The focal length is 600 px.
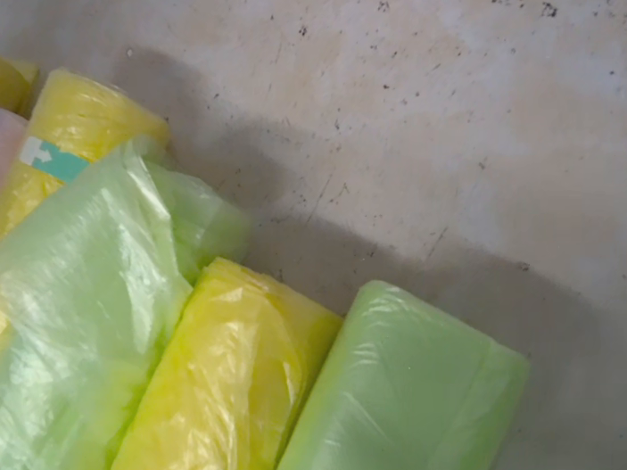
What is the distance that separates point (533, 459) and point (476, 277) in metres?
0.052

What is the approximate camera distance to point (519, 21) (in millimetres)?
210

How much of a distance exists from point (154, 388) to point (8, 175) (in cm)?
10.5

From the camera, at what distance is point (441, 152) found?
209mm

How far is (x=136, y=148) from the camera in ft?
0.609

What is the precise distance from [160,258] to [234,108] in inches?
3.72

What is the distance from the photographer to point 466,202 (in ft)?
0.660

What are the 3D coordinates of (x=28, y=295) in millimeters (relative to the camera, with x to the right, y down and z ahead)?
(-85, 17, 175)

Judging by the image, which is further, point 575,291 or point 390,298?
point 575,291

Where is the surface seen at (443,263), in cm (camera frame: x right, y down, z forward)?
(4.2, 0.9, 19.9)

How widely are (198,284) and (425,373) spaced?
70mm

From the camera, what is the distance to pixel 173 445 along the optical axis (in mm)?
167

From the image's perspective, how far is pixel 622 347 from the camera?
6.85 inches

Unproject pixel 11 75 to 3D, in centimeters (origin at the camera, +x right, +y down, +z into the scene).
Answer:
(-14.3, -7.0, 27.6)

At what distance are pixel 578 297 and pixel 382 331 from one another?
0.066 meters

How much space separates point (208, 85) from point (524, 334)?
6.19 inches

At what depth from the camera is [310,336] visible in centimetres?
16.7

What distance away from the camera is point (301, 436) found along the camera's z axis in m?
0.159

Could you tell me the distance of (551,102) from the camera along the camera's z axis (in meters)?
0.199
